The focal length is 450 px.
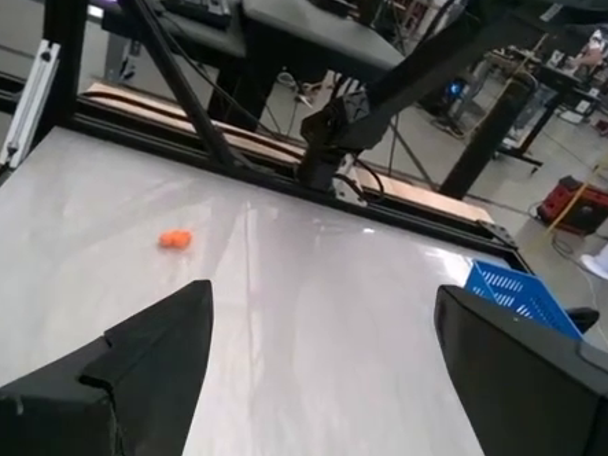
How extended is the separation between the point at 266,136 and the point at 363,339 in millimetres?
389

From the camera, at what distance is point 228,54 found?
892 mm

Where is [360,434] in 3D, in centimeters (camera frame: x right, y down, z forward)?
(4.8, 17.7, 38.6)

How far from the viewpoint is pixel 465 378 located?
9.4 cm

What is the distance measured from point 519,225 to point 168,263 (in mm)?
3299

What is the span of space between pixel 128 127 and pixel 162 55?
4.81 inches

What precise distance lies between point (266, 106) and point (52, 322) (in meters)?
0.74

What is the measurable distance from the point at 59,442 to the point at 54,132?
1.873 feet

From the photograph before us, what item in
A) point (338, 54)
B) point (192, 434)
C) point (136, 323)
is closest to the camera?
point (136, 323)

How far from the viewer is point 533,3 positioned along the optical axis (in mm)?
406

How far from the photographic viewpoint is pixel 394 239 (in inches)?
26.36

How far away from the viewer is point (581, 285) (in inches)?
112.65

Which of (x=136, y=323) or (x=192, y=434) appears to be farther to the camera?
(x=192, y=434)

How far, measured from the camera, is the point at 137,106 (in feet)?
2.05

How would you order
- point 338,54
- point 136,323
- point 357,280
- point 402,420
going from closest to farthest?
point 136,323
point 402,420
point 357,280
point 338,54

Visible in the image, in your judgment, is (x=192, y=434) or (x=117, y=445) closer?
(x=117, y=445)

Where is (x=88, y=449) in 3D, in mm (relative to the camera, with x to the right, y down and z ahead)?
(-26, 27, 52)

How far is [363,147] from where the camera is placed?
61.1 cm

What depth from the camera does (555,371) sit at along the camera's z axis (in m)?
0.07

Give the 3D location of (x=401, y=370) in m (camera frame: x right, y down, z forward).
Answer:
(0.101, 0.148, 0.471)

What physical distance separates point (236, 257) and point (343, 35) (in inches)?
28.36

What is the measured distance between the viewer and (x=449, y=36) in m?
0.48

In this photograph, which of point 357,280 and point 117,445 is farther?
point 357,280
